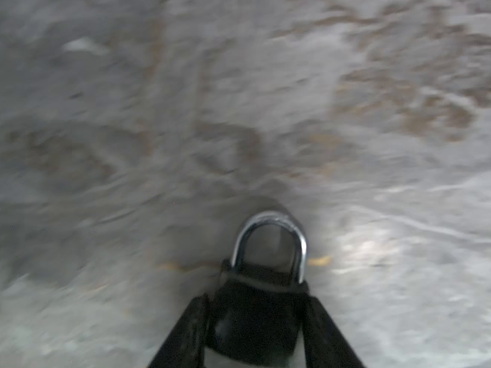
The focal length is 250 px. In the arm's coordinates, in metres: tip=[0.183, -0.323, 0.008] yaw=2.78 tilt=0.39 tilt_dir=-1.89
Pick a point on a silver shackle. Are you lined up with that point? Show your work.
Silver shackle: pixel (302, 251)
Where the gripper would land: (253, 316)
Offset right in the picture ≈ 0.018 m
Offset up in the picture ≈ 0.023 m
Picture right, in the arm's axes = (cos(yaw), sin(yaw)) = (cos(2.78), sin(2.78)) = (-0.935, 0.354)
Picture up, in the arm's axes = (-sin(yaw), cos(yaw)) = (-0.354, -0.935)
Move = offset right × picture right + offset up × picture up = 0.018 × (-0.935, 0.354) + 0.023 × (-0.354, -0.935) = (-0.025, -0.015) m
Target = tip + move = (0.183, -0.323) + (-0.025, -0.015) = (0.158, -0.338) m
Length of the move = √((-0.025)² + (-0.015)²) = 0.029 m
Lined up (within 0.02 m)? 0.029 ≥ 0.02, so no
